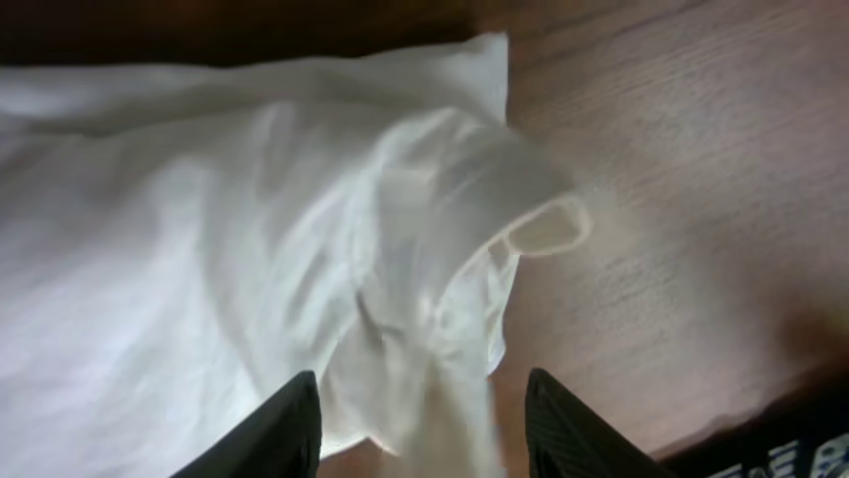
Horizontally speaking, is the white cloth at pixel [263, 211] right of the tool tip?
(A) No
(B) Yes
A
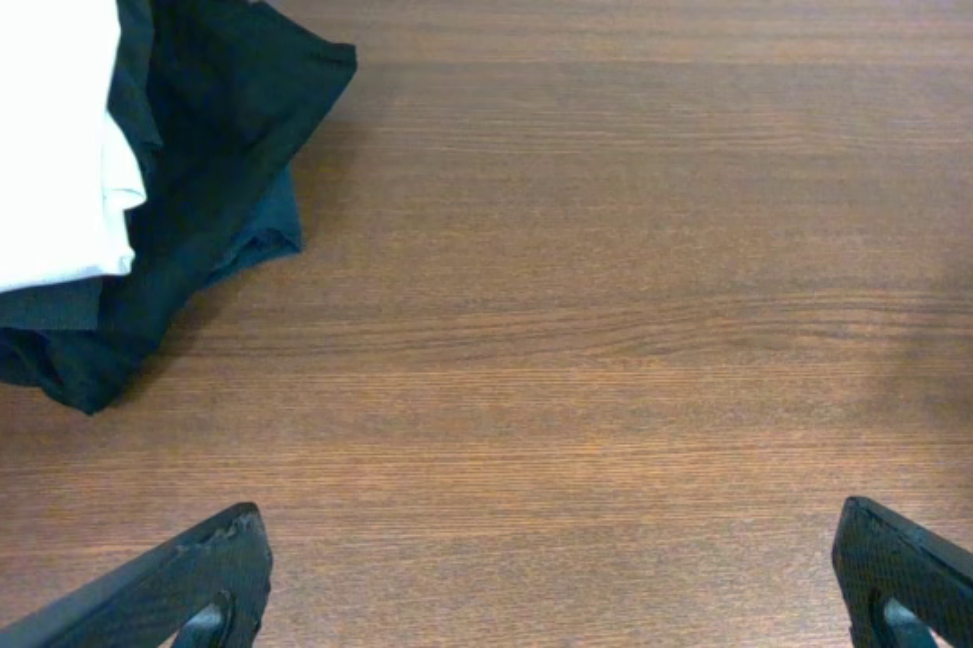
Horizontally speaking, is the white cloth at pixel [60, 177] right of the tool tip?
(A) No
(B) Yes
A
